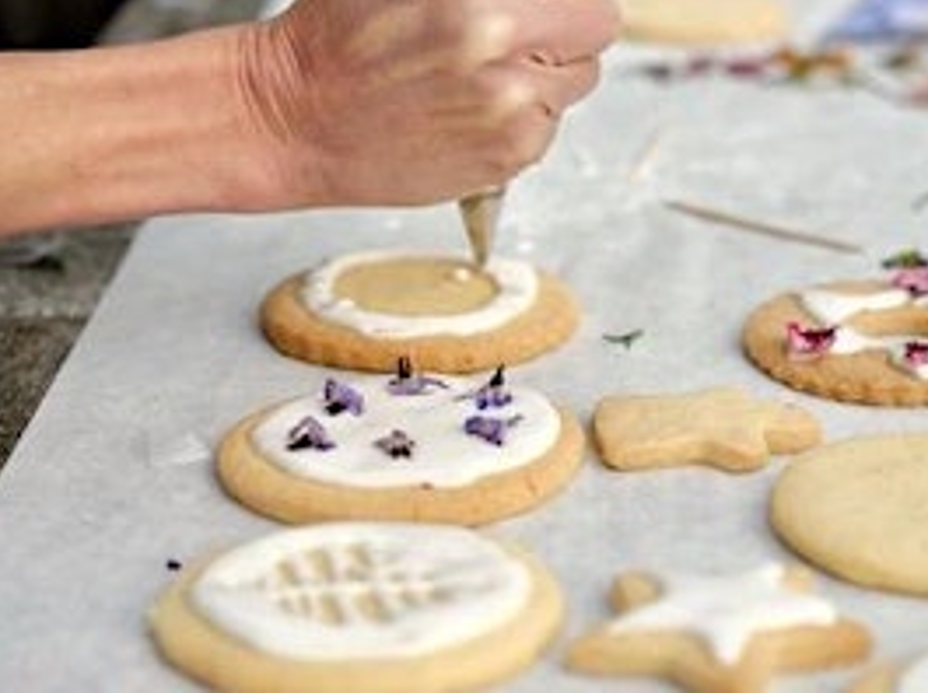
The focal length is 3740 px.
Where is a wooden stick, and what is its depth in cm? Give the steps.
Position in the image: (761, 225)
Endpoints: (667, 204), (863, 250)
Span in the image = sqrt((863 - 667)^2 + (250 - 204)^2) = 201 px
Real span: about 5.4 cm
Distance = focal length * real span / span in the image = 3740 * 5.4 / 201 = 100.5 cm
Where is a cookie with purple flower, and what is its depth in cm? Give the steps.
Position in the image: (404, 449)
Endpoints: (218, 460), (583, 442)
Span in the image = sqrt((583 - 218)^2 + (460 - 442)^2) = 365 px
Real span: about 8.0 cm
Distance = focal length * real span / span in the image = 3740 * 8.0 / 365 = 82.0 cm
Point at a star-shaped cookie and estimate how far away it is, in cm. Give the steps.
Position in the image: (698, 428)
Endpoints: (597, 432), (817, 428)
Span in the image = sqrt((817 - 597)^2 + (432 - 428)^2) = 220 px
Real span: about 5.0 cm
Distance = focal length * real span / span in the image = 3740 * 5.0 / 220 = 85.0 cm
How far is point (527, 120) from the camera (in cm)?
87.5
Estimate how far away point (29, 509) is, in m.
0.813
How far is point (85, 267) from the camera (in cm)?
97.0
